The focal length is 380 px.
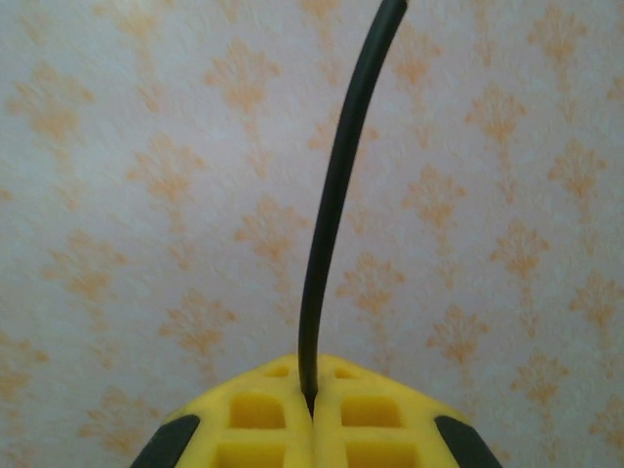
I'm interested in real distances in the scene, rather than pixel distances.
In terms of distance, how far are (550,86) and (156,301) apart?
0.388m

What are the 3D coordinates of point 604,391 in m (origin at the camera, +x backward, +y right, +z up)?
(-0.357, 0.273, -0.152)

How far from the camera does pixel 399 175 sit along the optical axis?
0.324m

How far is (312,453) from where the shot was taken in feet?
0.180

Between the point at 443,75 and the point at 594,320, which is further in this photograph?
the point at 594,320

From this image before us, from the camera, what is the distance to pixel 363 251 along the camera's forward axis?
1.051 feet

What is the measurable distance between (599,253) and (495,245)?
4.18 inches

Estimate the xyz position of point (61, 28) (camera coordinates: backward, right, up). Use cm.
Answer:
(-28.2, -19.0, 15.1)

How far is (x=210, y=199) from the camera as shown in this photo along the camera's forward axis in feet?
0.987

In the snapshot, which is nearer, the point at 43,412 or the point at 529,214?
the point at 43,412

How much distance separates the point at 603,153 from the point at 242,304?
355 mm

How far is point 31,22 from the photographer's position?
279 millimetres

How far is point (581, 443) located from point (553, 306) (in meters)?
0.133

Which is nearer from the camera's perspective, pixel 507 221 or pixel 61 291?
pixel 61 291

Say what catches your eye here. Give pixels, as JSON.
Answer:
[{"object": "single cable", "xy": [336, 195]}]

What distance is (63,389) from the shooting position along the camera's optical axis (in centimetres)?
28.5

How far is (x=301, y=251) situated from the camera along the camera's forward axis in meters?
0.312

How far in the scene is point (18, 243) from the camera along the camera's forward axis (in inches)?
10.99
